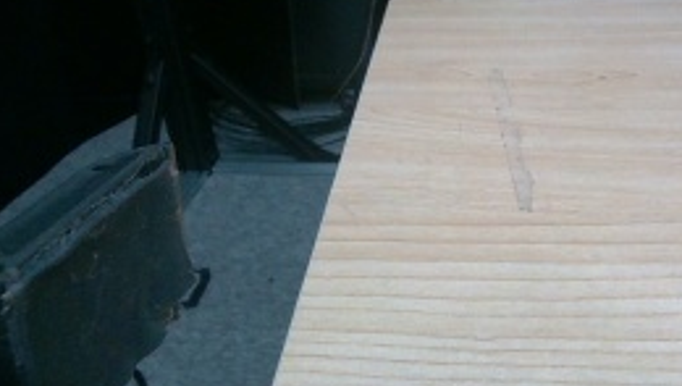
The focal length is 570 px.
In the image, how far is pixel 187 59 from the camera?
103.3 centimetres

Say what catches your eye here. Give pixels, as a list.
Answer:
- wooden tabletop [636,161]

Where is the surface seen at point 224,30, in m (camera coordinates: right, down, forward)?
(-0.256, -0.362, 1.275)

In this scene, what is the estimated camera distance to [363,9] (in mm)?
1259

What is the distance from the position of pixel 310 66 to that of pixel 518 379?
1244mm

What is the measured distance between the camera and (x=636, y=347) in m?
0.158

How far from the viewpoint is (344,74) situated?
4.451 ft

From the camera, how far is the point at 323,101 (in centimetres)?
138.4

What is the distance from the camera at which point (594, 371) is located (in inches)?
6.04

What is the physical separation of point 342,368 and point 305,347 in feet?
0.044

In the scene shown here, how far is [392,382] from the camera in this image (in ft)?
0.520

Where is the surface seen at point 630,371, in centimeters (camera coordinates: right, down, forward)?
(8.0, 4.9, 15.2)

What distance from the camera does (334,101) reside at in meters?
1.382
